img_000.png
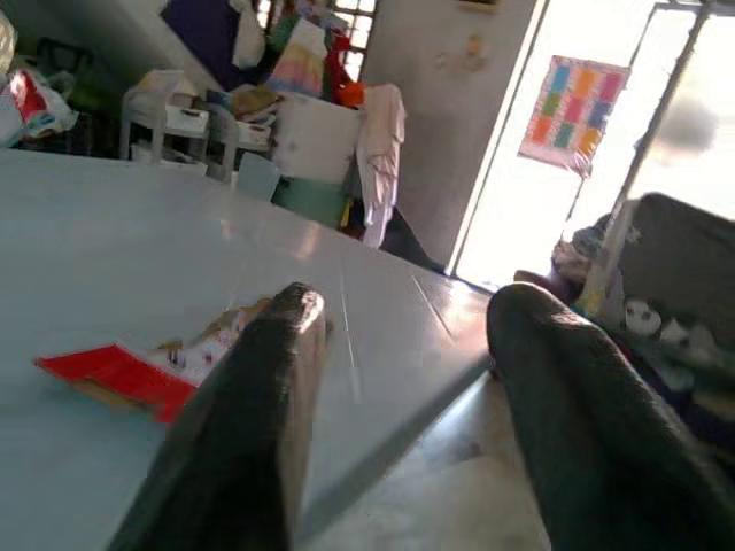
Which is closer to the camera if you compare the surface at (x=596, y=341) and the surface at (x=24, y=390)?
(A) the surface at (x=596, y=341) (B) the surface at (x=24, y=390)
A
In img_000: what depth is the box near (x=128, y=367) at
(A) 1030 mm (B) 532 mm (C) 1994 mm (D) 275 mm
D
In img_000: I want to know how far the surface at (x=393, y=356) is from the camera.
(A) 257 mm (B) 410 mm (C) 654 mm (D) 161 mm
B
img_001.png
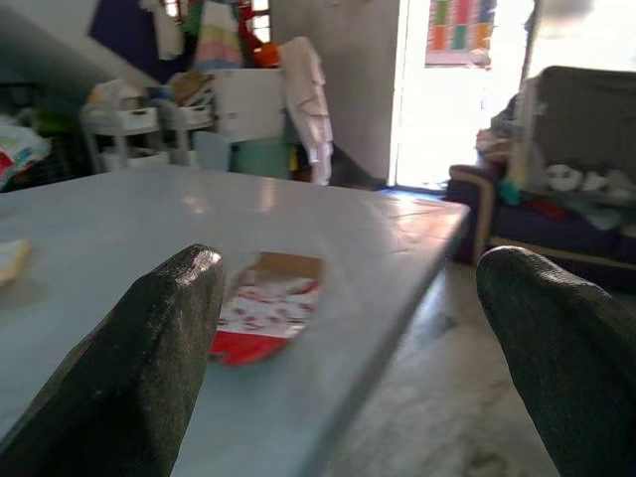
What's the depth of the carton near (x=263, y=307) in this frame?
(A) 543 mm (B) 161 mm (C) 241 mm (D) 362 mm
D
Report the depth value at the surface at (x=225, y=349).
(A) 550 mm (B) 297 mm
B
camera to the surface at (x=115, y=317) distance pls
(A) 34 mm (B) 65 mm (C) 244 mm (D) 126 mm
B
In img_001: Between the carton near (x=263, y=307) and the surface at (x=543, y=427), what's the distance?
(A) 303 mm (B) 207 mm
A
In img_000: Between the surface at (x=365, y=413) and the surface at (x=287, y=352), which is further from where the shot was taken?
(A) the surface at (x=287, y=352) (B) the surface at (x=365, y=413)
B
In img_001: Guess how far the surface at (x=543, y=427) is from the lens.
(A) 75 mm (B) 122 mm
A
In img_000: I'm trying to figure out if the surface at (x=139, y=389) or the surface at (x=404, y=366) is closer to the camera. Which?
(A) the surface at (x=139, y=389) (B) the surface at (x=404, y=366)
A
